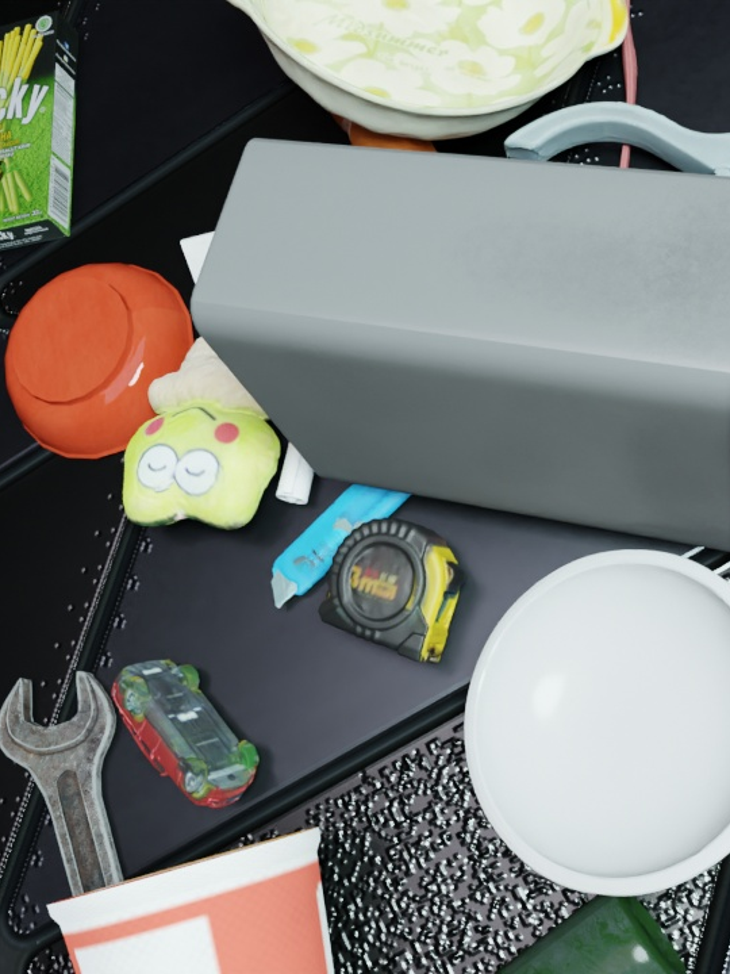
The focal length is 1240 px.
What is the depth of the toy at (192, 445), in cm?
67.2
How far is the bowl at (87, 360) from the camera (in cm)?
71.8
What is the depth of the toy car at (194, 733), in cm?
62.9
